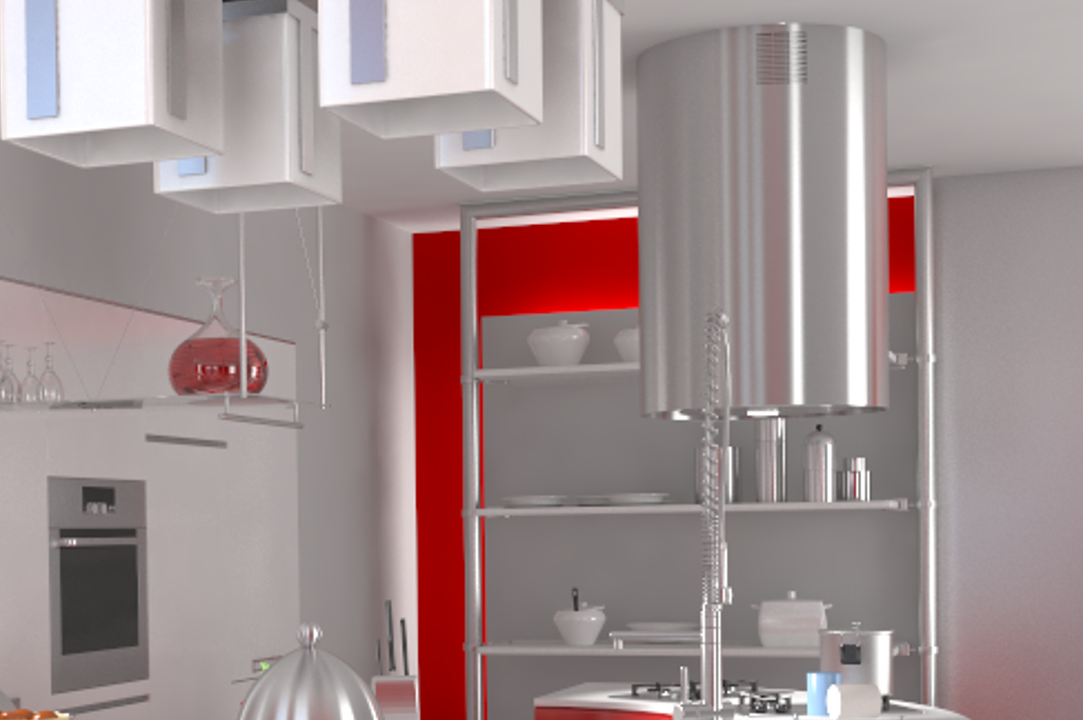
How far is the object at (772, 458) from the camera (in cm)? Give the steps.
Opposite edges: (770, 415), (770, 503)
Actual span ≈ 31.4 cm
Span in pixels = 503 − 415 = 88 px
Focal length ≈ 1970 px
Depth = focal length × actual span ÷ span in pixels = 1970 × 31.4 ÷ 88 = 702.9 cm
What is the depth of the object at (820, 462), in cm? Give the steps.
Opposite edges: (820, 422), (819, 503)
Actual span ≈ 28.2 cm
Span in pixels = √((820 − 819)² + (503 − 422)²) = 81 px
Depth = focal length × actual span ÷ span in pixels = 1970 × 28.2 ÷ 81 = 685.9 cm
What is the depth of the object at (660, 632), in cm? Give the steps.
Opposite edges: (618, 632), (701, 632)
Actual span ≈ 31.2 cm
Span in pixels = 701 − 618 = 83 px
Depth = focal length × actual span ÷ span in pixels = 1970 × 31.2 ÷ 83 = 740.5 cm
